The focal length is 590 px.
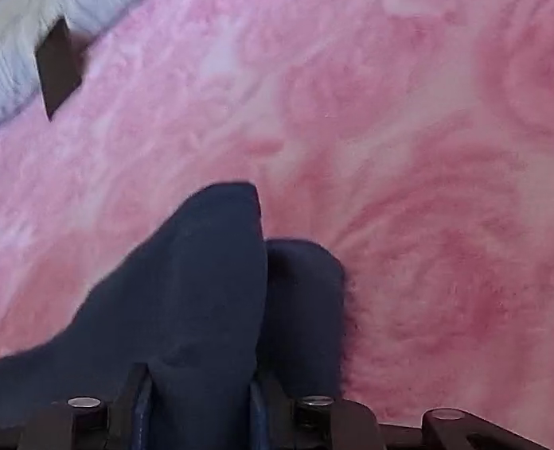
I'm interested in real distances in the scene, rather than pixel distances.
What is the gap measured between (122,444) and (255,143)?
24.2 centimetres

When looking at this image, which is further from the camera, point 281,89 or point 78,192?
point 78,192

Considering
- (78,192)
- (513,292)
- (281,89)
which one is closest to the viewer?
(513,292)

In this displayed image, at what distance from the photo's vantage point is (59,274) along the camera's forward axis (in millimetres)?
401

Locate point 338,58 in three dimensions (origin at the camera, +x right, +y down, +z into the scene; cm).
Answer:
(3.3, -8.5, 30.2)

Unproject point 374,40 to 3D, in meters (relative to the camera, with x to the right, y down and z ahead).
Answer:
(0.050, -0.091, 0.288)

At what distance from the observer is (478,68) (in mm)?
223

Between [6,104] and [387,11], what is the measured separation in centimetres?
75.6

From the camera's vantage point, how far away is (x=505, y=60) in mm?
214

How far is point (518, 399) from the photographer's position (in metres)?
0.144

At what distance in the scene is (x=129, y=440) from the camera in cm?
8.6

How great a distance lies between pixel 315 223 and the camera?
0.796 ft

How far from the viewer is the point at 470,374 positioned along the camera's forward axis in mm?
159

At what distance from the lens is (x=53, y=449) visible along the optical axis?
0.074 metres

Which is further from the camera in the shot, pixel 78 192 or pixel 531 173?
pixel 78 192

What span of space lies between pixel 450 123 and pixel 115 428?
174 mm

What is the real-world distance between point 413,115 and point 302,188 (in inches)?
2.30
